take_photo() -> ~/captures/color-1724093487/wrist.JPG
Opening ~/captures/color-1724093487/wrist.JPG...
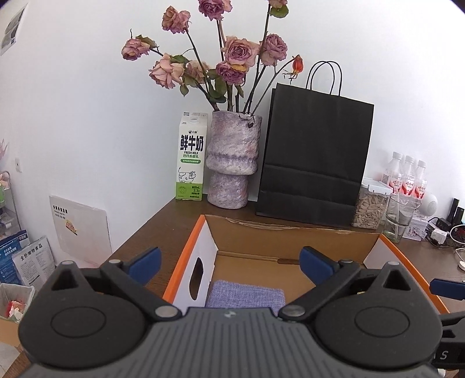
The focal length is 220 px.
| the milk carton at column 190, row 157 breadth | 0.070 meters |
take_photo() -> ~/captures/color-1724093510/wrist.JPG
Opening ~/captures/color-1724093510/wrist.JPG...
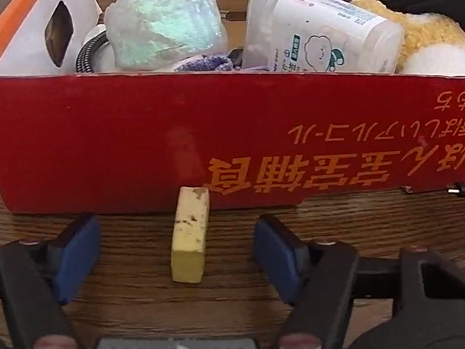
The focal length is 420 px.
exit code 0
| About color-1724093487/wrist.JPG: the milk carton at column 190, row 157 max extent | 0.235 meters |
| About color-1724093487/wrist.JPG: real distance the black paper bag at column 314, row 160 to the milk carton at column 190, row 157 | 0.308 meters |
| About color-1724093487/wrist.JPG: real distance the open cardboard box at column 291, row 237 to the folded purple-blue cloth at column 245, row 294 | 0.128 meters |
